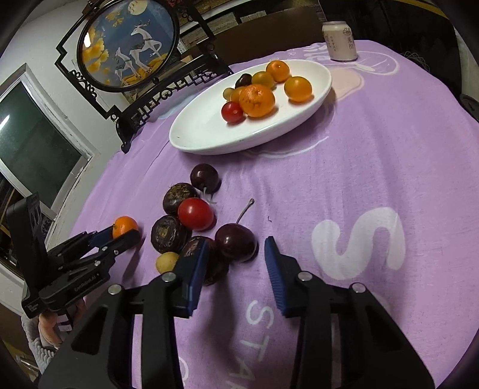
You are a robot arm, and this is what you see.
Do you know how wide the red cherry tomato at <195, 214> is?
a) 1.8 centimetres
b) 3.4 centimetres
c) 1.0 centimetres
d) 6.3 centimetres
b
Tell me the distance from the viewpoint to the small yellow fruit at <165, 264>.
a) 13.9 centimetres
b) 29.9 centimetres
a
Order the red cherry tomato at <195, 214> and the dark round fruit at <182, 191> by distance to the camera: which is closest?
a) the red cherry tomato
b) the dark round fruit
a
